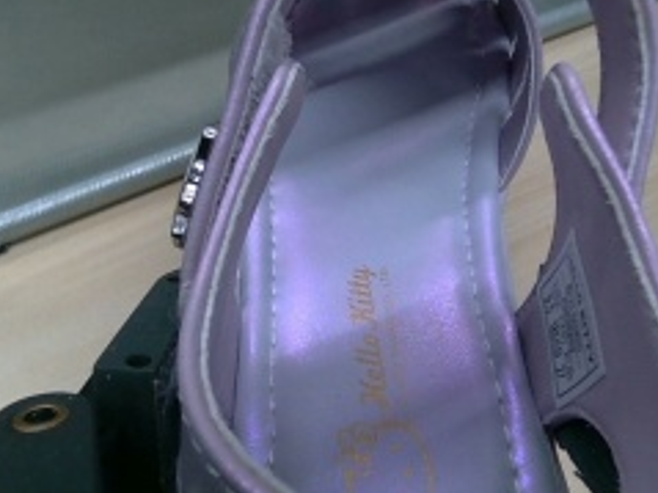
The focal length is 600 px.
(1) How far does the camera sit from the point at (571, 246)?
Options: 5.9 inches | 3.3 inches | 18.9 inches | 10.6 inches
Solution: 3.3 inches
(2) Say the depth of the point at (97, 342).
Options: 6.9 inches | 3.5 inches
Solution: 6.9 inches
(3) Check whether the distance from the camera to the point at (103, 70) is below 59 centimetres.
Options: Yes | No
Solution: Yes
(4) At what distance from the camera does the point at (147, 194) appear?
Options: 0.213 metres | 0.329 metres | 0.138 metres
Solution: 0.213 metres
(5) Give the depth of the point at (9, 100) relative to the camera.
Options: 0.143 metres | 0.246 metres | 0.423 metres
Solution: 0.246 metres
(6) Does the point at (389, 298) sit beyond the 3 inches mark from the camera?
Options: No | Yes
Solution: Yes
